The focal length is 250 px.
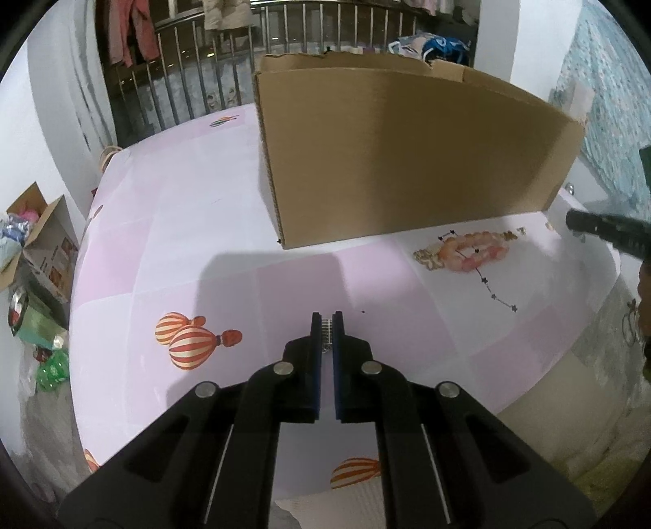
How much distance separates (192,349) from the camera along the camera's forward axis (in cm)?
12.2

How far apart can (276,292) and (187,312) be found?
0.060 m

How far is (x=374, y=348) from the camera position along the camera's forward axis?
0.123 meters

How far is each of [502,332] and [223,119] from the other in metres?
0.483

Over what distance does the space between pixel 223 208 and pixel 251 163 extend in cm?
7.8

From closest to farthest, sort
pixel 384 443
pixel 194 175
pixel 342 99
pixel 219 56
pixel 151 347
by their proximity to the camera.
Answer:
1. pixel 384 443
2. pixel 342 99
3. pixel 151 347
4. pixel 194 175
5. pixel 219 56

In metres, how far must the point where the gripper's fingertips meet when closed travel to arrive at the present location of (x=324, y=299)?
0.017

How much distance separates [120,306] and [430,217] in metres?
0.242

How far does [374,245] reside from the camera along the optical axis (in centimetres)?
16.8

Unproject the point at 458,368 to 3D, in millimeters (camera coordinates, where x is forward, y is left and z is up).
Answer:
(113, -71, -59)

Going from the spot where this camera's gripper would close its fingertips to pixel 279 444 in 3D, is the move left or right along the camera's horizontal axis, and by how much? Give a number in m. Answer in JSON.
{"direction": "left", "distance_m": 0.022}

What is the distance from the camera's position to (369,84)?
9.1cm

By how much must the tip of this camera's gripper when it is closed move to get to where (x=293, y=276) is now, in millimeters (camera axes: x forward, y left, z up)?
(23, 21, 25)

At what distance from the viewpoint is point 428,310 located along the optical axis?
136mm

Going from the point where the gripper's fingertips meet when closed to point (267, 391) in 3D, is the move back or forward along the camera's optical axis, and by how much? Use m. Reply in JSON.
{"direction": "back", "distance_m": 0.066}

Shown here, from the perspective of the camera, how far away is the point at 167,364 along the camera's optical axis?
11.4 centimetres

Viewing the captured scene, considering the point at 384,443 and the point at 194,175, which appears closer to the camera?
the point at 384,443

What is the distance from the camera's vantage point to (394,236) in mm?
173

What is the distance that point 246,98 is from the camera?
69.52 inches

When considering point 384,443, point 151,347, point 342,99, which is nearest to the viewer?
point 384,443

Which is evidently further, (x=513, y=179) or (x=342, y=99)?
(x=513, y=179)

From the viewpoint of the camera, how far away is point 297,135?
0.107 meters

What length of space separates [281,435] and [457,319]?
115mm

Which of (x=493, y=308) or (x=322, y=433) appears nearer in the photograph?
(x=322, y=433)

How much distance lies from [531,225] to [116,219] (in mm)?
442

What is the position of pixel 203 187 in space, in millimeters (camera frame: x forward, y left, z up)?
(224, 125, 73)

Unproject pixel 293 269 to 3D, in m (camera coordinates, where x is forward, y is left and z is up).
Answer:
(0.157, 0.022, -0.006)
